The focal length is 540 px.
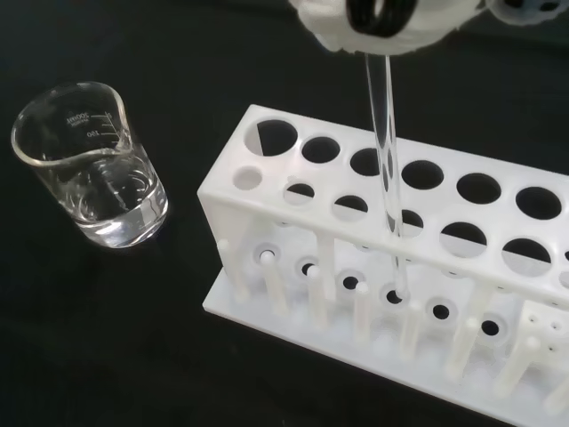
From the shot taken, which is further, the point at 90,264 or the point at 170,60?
the point at 170,60

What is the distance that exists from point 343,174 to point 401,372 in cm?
11.9

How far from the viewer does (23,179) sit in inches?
17.05

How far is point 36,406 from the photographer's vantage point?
32.6 centimetres

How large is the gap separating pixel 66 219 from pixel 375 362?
0.810 ft

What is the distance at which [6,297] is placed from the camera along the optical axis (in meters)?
0.371

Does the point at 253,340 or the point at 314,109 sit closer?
the point at 253,340

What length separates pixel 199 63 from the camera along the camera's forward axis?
0.493 metres

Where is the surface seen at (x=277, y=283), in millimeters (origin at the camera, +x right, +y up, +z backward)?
(-5, -39, -307)

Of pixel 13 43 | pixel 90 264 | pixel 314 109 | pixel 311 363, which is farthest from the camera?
pixel 13 43

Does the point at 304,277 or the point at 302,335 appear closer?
the point at 302,335

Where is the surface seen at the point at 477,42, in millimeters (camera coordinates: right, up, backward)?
(164, 148, -470)

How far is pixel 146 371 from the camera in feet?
1.085

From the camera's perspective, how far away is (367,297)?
285mm

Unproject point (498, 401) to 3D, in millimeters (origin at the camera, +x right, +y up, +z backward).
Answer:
(115, -102, -298)

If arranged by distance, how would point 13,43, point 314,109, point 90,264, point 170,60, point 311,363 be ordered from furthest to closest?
point 13,43 → point 170,60 → point 314,109 → point 90,264 → point 311,363

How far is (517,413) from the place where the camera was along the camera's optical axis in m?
0.294

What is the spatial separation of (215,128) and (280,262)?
0.142 meters

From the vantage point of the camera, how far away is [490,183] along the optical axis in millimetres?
293

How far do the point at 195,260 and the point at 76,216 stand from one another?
0.083m

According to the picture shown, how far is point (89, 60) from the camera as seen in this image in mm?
511

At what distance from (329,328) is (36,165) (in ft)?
0.641

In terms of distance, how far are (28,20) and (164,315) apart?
0.384m
